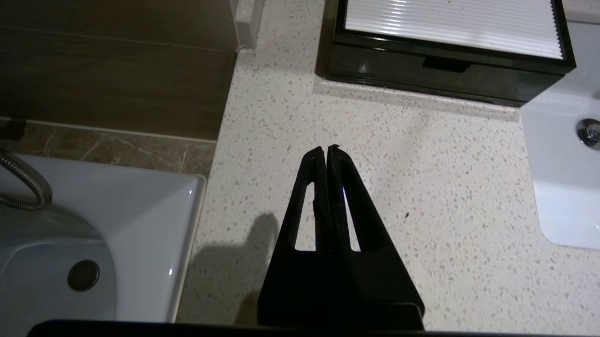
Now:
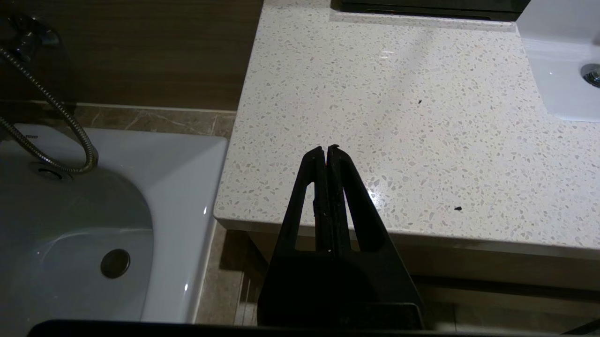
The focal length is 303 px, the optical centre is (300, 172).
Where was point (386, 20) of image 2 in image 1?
[377, 96]
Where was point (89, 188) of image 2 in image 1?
[44, 222]
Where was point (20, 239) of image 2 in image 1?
out of view
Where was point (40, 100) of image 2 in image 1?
out of view
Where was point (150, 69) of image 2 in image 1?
[109, 100]
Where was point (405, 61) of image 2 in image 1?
[394, 157]
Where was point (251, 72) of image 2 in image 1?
[217, 162]
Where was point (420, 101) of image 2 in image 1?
[406, 214]
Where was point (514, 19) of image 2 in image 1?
[519, 106]
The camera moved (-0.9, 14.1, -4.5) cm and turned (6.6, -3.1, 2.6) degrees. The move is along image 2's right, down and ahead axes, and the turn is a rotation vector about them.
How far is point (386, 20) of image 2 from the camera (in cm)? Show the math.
In image 1: (377, 96)
Lens distortion: small
With the camera's turn undone = (377, 96) rotated by (-6.6, 3.1, -2.6) degrees = (390, 128)
Disparity in y = 128 − 20 = 108 px
Pixels from centre = 128 − 172 = -44 px
Depth = (focal length × move down − pixels from centre × move ahead) / disparity = (303 × 14.1 − (-44) × (-4.5)) / 108 = (4272.3 − 198) / 108 = 4074.3 / 108 = 37.7 cm
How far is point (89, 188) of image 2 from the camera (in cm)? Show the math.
In image 1: (44, 222)
Lens distortion: small
With the camera's turn undone = (44, 222) rotated by (-6.6, 3.1, -2.6) degrees = (68, 267)
Disparity in y = 267 − 188 = 79 px
Pixels from centre = 267 − 172 = 95 px
Depth = (focal length × move down − pixels from centre × move ahead) / disparity = (303 × 14.1 − 95 × (-4.5)) / 79 = (4272.3 − (-427.5)) / 79 = 4699.8 / 79 = 59.5 cm
